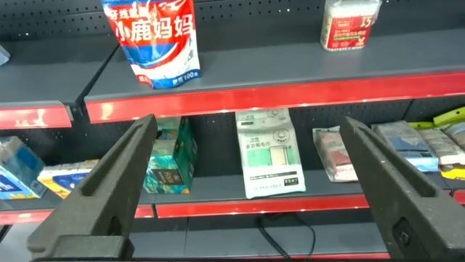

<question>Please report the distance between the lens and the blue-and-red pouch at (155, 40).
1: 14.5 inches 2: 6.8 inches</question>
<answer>1</answer>
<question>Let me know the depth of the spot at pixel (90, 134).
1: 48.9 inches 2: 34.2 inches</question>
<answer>2</answer>
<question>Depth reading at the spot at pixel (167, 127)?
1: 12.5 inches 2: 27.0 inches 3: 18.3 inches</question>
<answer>2</answer>
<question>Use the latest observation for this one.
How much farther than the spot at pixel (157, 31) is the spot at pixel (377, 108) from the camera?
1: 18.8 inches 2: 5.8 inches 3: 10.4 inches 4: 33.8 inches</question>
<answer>1</answer>
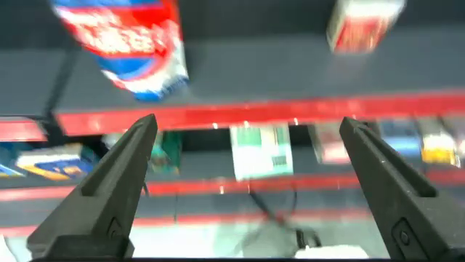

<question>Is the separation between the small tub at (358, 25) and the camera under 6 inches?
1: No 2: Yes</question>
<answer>1</answer>
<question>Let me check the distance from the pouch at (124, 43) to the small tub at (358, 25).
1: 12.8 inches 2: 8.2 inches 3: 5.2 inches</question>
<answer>1</answer>
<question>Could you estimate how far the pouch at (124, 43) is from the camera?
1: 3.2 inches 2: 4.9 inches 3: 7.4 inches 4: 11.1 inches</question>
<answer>4</answer>
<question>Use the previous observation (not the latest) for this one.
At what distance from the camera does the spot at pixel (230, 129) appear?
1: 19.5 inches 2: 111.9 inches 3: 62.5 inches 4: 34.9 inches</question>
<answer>4</answer>
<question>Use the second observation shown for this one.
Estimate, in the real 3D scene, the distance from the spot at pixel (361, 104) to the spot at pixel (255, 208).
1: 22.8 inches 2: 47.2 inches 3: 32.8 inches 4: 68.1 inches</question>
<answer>3</answer>
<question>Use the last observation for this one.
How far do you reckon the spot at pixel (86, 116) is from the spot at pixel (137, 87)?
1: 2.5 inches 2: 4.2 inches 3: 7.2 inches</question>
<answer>2</answer>
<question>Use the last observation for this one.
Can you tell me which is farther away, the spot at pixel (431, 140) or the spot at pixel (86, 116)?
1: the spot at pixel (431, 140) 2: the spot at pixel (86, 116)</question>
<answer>1</answer>
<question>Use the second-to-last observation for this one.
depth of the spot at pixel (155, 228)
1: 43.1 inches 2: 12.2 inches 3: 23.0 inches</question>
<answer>1</answer>
